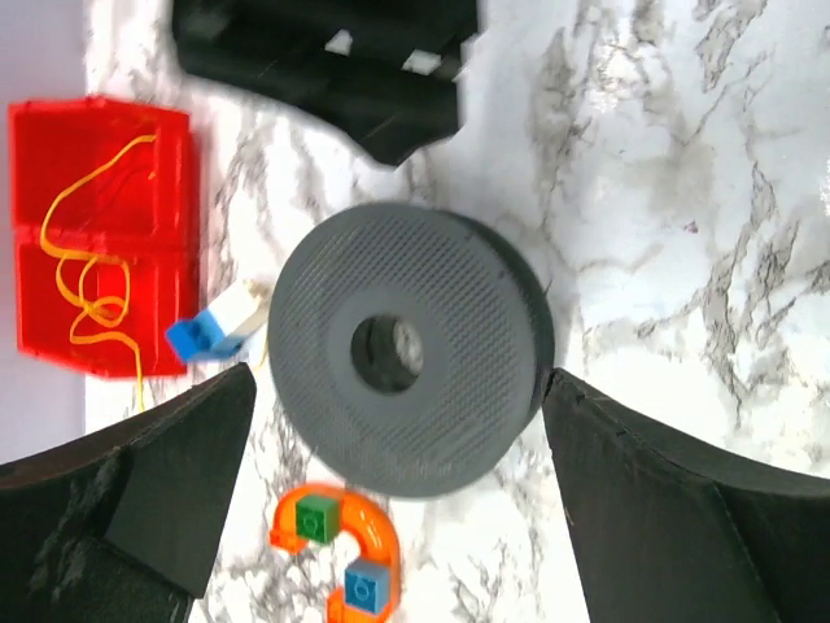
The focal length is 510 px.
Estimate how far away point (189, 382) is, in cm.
52.0
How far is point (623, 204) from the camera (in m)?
0.326
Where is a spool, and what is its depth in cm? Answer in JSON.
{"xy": [409, 351], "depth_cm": 40.5}
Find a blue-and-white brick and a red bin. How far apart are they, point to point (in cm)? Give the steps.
Blue-and-white brick: at (214, 331), depth: about 43.7 cm
Red bin: at (162, 182), depth: about 44.5 cm
Difference across the image: about 14.1 cm
Depth difference = 44.5 - 43.7 = 0.8 cm
Total distance = sqrt(difference across the image^2 + depth difference^2) = sqrt(14.1^2 + 0.8^2) = 14.1 cm
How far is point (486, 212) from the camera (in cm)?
36.5
